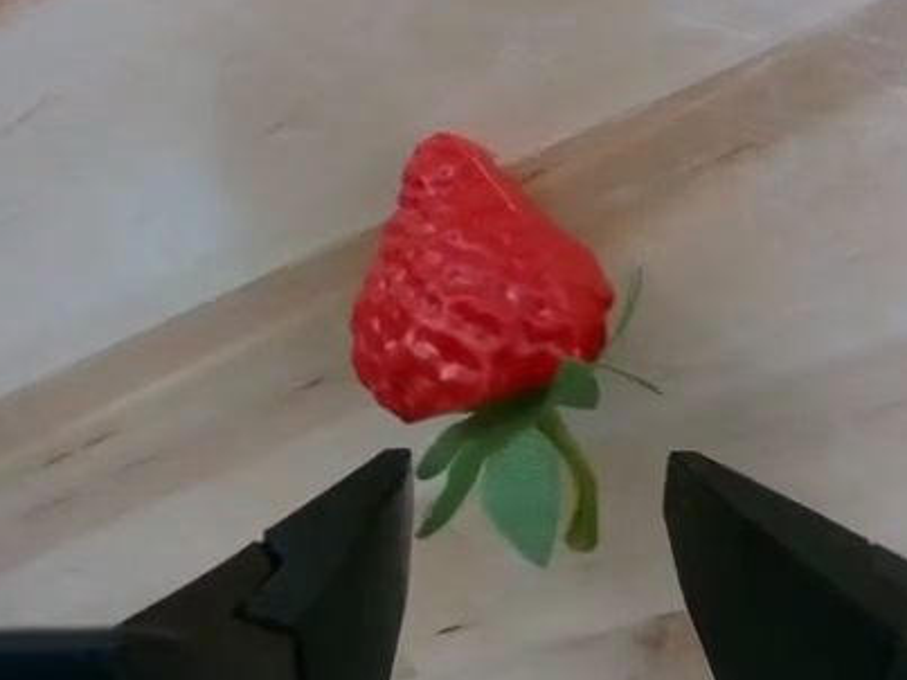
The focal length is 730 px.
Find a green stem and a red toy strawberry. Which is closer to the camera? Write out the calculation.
Green stem: pixel (581, 537), depth: about 12.7 cm
Red toy strawberry: pixel (485, 298), depth: about 8.9 cm
Comparison: 8.9 < 12.7
Closer to the camera: red toy strawberry
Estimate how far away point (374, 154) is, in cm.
10.1
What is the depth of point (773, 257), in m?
0.102
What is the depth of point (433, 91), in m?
0.096
